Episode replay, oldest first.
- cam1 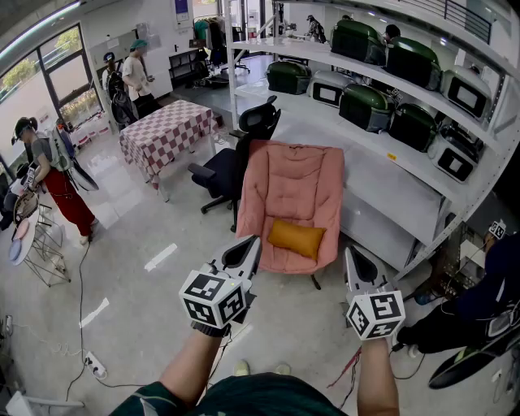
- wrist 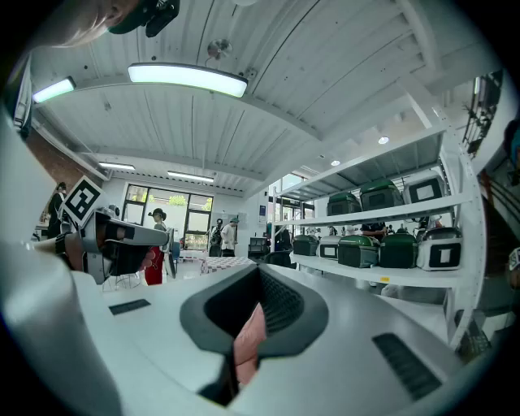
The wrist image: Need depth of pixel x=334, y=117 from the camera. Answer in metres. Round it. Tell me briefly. Pixel x=334, y=117 is at a depth of 1.4m.
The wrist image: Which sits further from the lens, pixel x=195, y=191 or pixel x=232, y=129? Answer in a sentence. Seen from the camera, of pixel x=232, y=129 and pixel x=195, y=191 the further one is pixel x=195, y=191.
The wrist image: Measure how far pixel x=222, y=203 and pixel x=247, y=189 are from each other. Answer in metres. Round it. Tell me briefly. Straight-line distance, pixel x=222, y=203 to pixel x=247, y=189: 1.1m.
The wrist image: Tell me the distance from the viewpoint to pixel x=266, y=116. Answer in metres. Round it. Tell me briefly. The depth at pixel x=266, y=116 is 1.3m.
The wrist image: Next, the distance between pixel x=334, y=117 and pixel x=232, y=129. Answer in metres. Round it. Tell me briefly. Pixel x=334, y=117 and pixel x=232, y=129 are 1.6m apart.
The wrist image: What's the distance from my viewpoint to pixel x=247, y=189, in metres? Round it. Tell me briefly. The range from the camera to pixel x=247, y=189 is 4.7m.
